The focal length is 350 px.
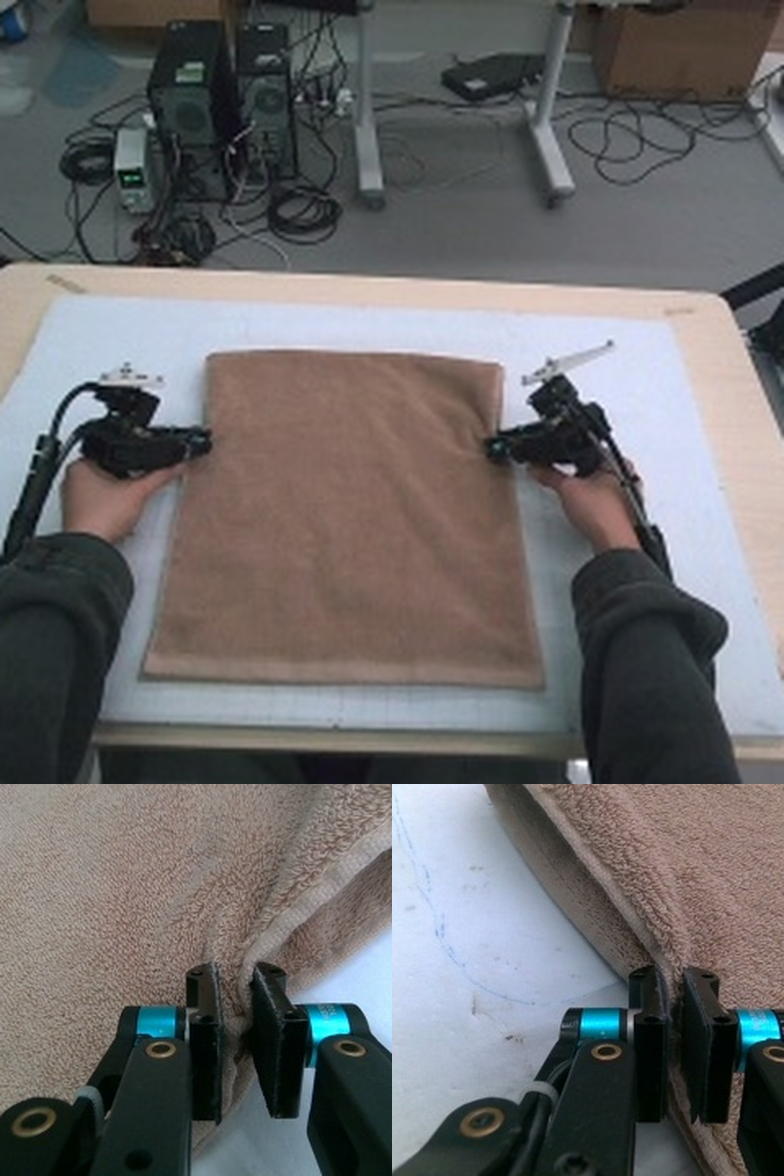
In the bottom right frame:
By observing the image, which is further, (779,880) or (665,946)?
(779,880)

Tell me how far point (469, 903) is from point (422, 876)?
19mm

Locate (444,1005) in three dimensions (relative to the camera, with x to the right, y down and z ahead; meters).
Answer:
(-0.040, 0.007, 0.106)

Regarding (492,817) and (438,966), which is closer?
(438,966)

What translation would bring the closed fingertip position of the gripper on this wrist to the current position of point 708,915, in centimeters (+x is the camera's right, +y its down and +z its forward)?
(1.4, -2.8, 0.2)

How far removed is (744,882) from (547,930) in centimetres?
7.5

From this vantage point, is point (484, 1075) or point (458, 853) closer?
point (484, 1075)

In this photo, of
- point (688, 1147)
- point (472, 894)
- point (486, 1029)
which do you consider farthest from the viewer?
point (472, 894)

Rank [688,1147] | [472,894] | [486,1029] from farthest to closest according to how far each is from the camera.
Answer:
[472,894] → [486,1029] → [688,1147]

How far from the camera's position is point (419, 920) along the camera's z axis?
0.388 ft

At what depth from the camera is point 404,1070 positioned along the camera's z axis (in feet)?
0.319

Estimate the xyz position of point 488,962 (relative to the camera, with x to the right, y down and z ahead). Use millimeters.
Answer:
(-30, -5, 114)

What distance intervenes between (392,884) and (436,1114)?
0.076 metres

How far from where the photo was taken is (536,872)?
121 millimetres

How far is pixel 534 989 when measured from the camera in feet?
0.364

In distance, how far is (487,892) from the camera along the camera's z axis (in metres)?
0.126

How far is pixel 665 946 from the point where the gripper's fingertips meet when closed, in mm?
25

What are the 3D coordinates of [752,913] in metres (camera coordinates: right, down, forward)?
(0.058, -0.023, 0.118)

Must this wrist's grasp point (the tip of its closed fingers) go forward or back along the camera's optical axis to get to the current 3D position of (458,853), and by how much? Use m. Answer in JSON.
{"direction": "forward", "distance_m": 0.023}

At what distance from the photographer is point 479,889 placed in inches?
4.97

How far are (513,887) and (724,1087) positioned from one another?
96 mm

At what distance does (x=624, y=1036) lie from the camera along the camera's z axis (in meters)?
0.074

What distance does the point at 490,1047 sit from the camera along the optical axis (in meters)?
0.101

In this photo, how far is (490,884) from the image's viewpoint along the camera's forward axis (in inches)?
5.03

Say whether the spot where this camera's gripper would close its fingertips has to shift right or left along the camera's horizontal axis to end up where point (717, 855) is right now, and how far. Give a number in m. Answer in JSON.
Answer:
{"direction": "right", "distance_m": 0.026}

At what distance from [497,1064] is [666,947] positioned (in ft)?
0.182

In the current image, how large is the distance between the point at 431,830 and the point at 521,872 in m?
0.039
